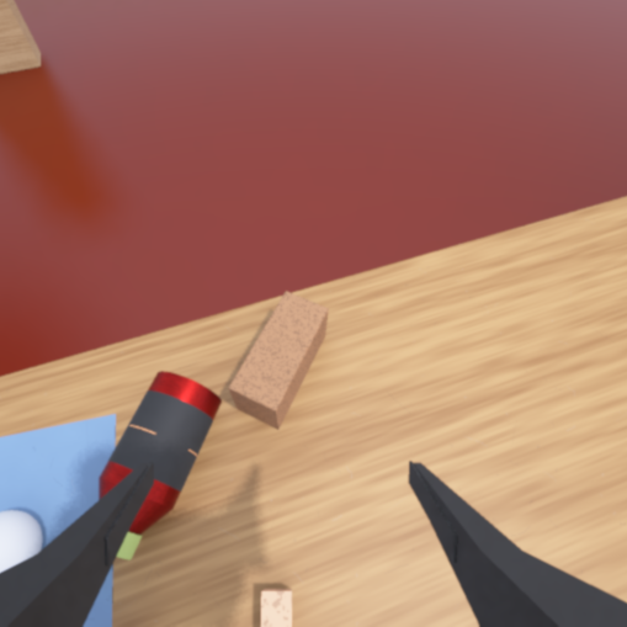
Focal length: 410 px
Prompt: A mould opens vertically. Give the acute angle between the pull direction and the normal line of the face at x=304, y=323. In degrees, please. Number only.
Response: 0

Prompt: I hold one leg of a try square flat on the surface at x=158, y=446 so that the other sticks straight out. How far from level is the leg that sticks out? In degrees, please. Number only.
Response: 72

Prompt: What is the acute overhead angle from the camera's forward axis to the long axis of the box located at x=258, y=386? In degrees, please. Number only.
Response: 21

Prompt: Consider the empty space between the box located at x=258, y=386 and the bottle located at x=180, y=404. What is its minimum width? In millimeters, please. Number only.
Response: 8

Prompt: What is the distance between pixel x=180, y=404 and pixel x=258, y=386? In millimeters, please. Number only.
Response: 52

